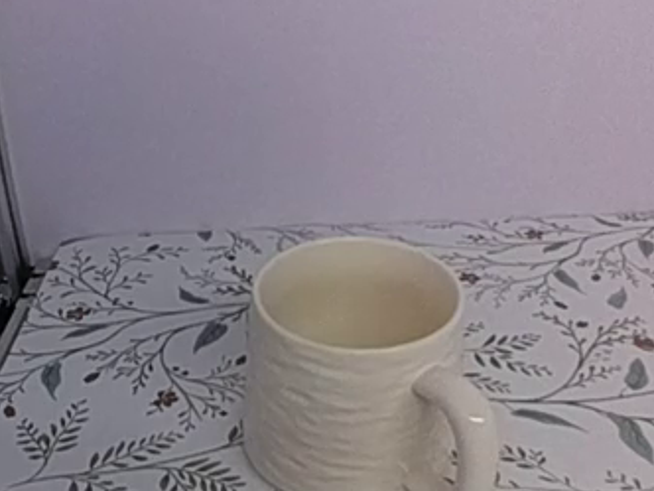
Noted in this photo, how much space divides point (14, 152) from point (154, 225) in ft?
0.399

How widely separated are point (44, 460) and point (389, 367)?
175 millimetres

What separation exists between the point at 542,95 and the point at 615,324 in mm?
185

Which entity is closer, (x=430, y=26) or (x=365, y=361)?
(x=365, y=361)

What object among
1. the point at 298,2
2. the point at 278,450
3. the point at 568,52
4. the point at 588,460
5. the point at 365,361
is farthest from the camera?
the point at 568,52

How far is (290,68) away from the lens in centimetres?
46.1

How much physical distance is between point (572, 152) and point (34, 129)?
415mm

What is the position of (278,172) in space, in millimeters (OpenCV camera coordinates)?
(-35, -54, 495)

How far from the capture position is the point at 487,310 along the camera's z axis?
41.9 cm

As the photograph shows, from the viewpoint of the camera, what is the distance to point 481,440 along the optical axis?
230 mm

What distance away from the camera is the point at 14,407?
324 mm

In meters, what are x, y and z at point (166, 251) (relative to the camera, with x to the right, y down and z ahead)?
(-0.116, 0.004, 0.477)

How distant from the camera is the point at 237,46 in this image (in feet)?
1.475

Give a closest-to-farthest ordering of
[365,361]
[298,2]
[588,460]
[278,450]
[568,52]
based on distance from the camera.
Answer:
[365,361]
[278,450]
[588,460]
[298,2]
[568,52]

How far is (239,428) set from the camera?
0.321 meters

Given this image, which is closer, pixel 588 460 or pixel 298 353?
pixel 298 353

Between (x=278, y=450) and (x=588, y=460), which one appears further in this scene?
(x=588, y=460)

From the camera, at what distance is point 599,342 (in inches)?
15.32

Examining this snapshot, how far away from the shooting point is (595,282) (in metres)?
0.448

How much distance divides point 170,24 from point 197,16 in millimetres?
20

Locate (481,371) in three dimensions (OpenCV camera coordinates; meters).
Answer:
(0.087, 0.069, 0.365)

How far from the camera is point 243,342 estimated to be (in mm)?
386

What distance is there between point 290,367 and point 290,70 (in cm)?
27.0
